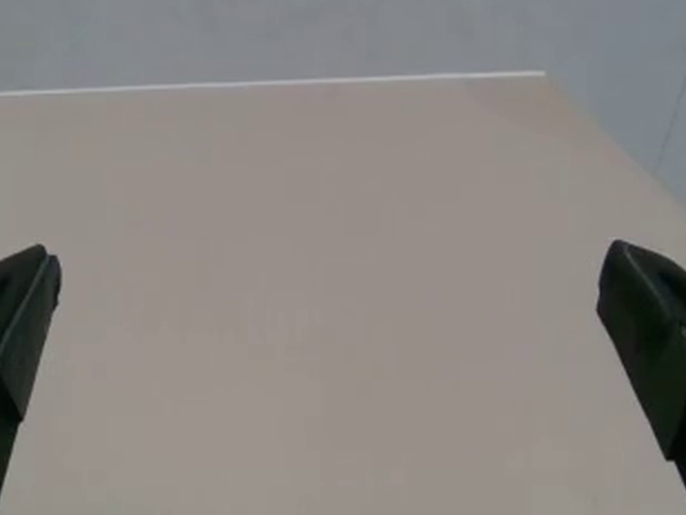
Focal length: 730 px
Can you tell me whether pixel (598, 63) or pixel (229, 156) is closer to the camera?
[A] pixel (598, 63)
[B] pixel (229, 156)
B
Can you tell me whether pixel (354, 29) or pixel (198, 342) is closer to the camera?
[A] pixel (354, 29)
[B] pixel (198, 342)
B
Can you tell me whether pixel (243, 440) or pixel (34, 14) is closer to the camera?
[A] pixel (243, 440)
[B] pixel (34, 14)
A
the depth at pixel (498, 96)?
[A] 33.7 cm
[B] 68.9 cm
B
how far pixel (598, 63) from pixel (243, 440)
[A] 62.4 cm
[B] 132.6 cm
[C] 281.5 cm
A
